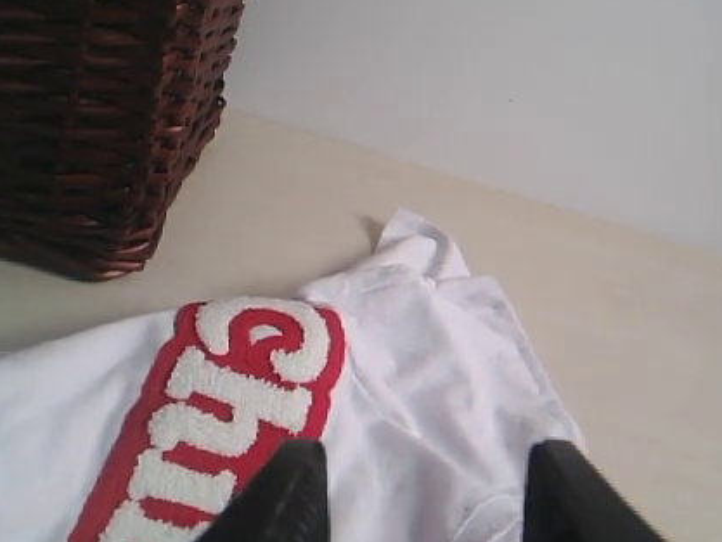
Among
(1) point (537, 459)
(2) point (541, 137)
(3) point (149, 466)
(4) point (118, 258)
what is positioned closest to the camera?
(1) point (537, 459)

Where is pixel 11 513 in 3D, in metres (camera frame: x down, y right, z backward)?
(0.095, -0.136, -0.349)

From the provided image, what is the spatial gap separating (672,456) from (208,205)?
1.109 feet

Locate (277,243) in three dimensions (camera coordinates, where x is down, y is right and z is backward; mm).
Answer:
(-18, -55, -570)

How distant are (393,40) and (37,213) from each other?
30.9 centimetres

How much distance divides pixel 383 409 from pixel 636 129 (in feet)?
1.16

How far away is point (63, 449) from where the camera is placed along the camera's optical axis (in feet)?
1.25

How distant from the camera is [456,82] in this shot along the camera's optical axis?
673 millimetres

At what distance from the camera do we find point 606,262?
66.9cm

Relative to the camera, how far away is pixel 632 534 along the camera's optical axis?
0.09 meters

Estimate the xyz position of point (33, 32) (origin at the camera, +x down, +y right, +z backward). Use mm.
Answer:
(-111, -152, -412)

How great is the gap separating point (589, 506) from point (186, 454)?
0.32 m

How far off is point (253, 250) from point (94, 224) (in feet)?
0.36

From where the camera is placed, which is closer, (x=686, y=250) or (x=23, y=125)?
(x=23, y=125)

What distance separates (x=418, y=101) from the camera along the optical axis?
686 millimetres

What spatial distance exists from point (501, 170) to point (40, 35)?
40.3 centimetres

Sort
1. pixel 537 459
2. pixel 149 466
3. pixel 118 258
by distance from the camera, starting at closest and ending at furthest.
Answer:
pixel 537 459
pixel 149 466
pixel 118 258

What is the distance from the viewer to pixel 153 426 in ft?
1.31

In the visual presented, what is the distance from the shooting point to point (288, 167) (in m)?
0.66

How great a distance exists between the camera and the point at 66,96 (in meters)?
0.43

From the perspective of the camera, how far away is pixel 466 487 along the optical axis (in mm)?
433

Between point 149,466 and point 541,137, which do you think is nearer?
point 149,466
